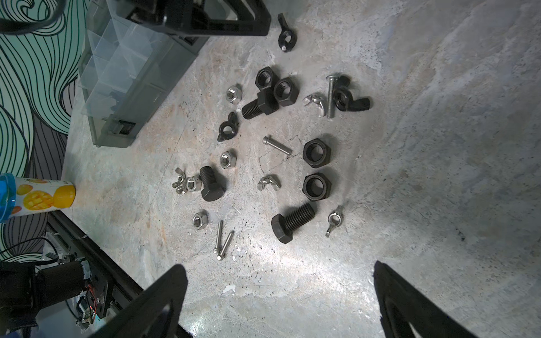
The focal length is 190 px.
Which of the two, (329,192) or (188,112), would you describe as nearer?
(329,192)

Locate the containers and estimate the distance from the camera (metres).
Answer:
(117, 76), 0.307 metres

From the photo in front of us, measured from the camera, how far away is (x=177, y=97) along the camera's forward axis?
30.4cm

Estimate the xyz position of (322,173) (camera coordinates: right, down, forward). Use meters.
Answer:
(0.046, 0.006, 0.181)

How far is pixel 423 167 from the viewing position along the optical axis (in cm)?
14.8

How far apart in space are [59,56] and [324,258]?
32.13 inches

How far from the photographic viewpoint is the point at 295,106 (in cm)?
20.4

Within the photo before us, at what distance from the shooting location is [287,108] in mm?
208

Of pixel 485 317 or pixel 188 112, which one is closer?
pixel 485 317

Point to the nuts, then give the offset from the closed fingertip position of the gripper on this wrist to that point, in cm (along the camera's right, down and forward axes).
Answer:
[316, 152], offset (4.1, -6.4, 9.2)

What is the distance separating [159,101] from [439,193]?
1.252 ft

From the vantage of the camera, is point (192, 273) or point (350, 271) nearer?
point (350, 271)

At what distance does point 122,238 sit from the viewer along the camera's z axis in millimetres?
356

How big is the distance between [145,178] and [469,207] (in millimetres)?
417

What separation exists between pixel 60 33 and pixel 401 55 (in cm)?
82.2

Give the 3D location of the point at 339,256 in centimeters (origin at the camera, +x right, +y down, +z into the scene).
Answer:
(5.9, 7.5, 17.3)

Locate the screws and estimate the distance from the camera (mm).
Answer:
(292, 224), 180 mm

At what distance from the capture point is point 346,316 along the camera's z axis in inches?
6.56

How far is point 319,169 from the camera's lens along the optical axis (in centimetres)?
18.7

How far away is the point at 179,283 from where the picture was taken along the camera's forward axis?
93 millimetres
